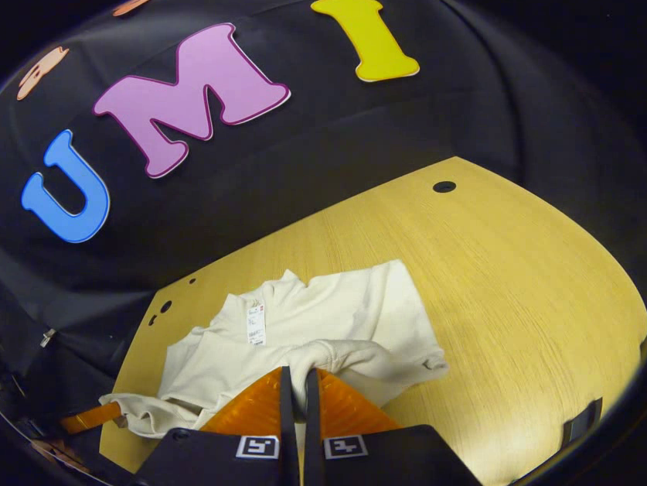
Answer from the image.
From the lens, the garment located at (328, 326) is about 33.5 cm away.
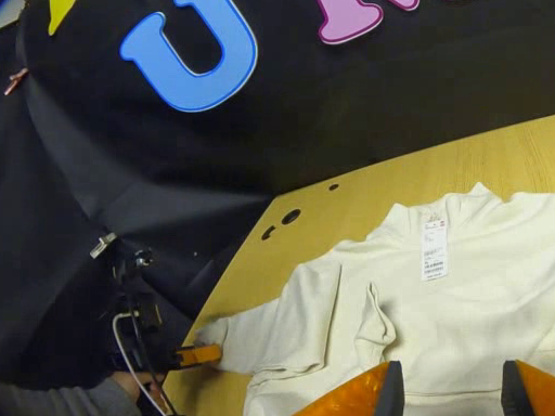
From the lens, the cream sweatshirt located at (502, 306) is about 28.2 cm away.
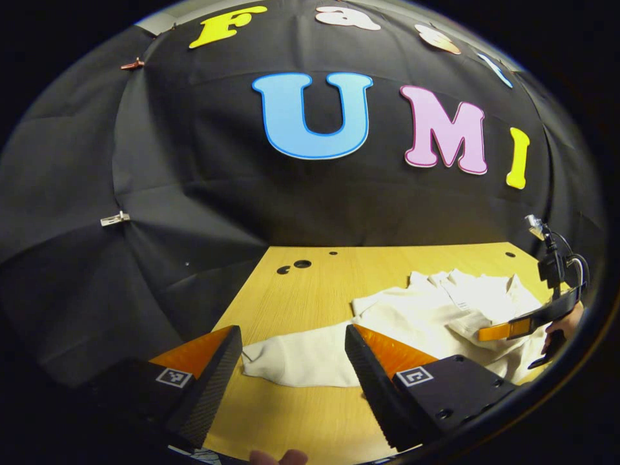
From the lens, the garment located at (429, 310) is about 35.1 cm away.
